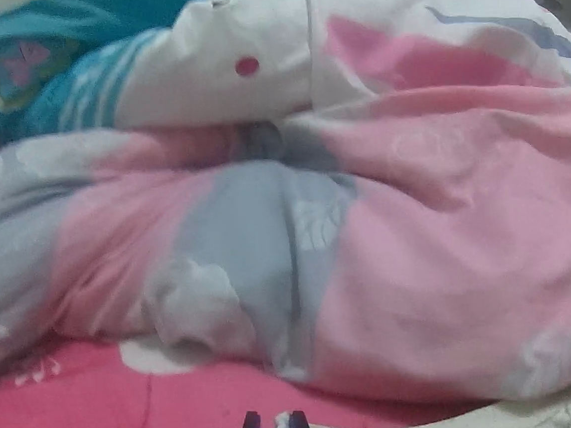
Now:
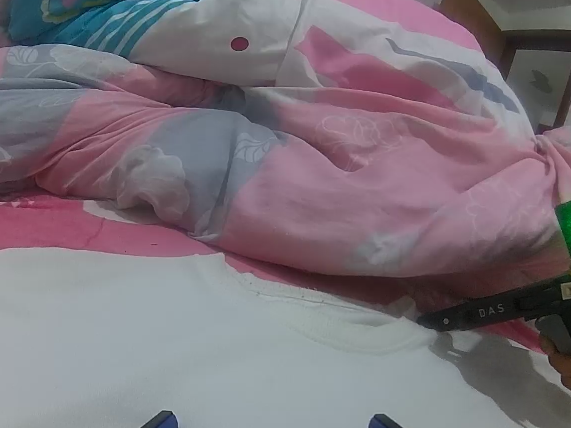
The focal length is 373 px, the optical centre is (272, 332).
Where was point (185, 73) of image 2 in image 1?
[193, 124]
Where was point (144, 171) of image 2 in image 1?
[181, 300]
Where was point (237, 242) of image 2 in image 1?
[335, 384]
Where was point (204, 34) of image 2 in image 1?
[197, 68]
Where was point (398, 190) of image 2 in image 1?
[531, 248]
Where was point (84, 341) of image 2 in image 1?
out of view
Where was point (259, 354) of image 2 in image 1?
out of view
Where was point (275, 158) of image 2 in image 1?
[353, 234]
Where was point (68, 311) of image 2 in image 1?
out of view
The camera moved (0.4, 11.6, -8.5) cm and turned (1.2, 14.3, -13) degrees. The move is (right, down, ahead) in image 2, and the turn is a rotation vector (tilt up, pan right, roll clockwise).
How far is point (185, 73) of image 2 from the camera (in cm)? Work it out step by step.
Same point in image 1: (193, 124)
Lens distortion: too large to triangulate
Depth ≈ 39.7 cm
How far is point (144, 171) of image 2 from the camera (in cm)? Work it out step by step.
Same point in image 1: (181, 300)
Lens distortion: too large to triangulate
Depth ≈ 32.0 cm
